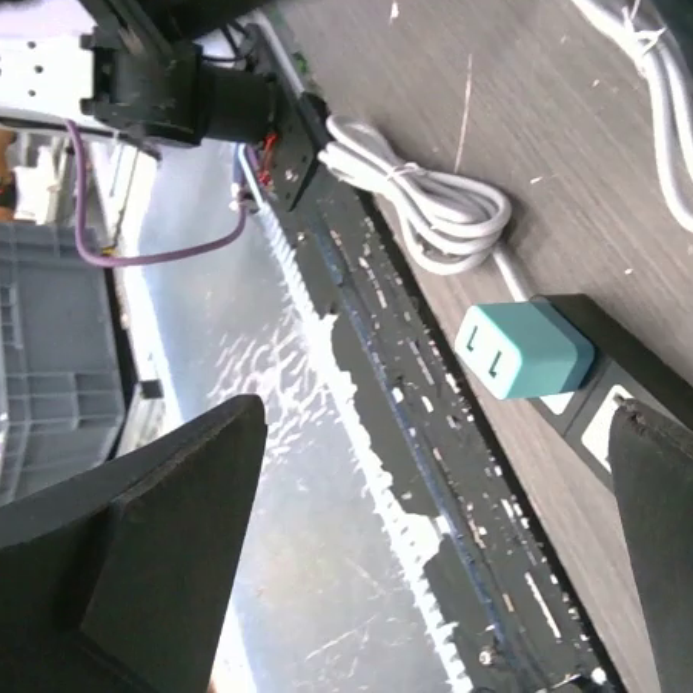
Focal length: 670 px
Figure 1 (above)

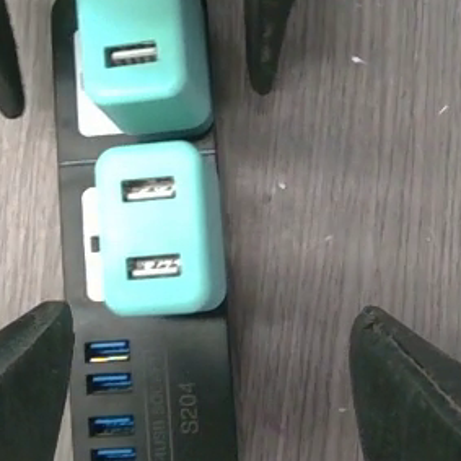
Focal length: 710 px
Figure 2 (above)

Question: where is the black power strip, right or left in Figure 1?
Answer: Right

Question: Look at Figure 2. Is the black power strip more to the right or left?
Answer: Left

